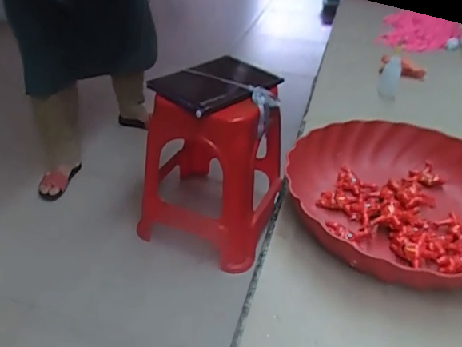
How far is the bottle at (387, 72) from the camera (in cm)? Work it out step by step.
Edges: (398, 45), (390, 99)
Physical size ≈ 8.3 cm
Apparent size = √((398 - 390)² + (99 - 45)²) = 55 px
Focal length ≈ 450 px
Depth = focal length × physical size / apparent size = 450 × 8.3 / 55 = 67.9 cm
